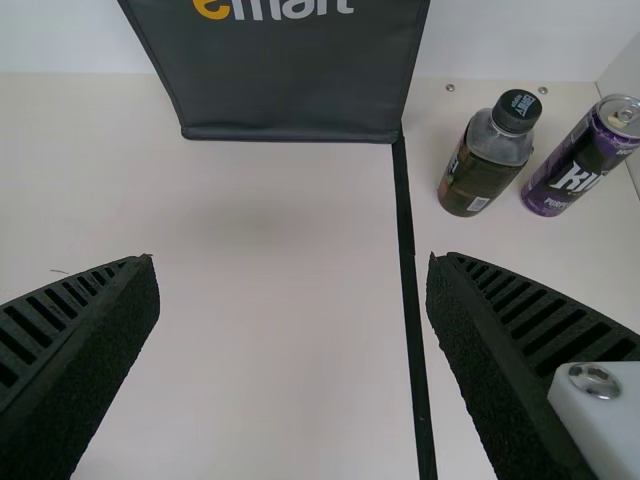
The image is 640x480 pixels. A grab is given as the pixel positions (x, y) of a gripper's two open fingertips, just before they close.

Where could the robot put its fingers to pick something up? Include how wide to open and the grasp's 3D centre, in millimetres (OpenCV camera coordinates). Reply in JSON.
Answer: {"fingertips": [[470, 110], [546, 133]], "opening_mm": 76, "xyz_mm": [185, -116, 386]}

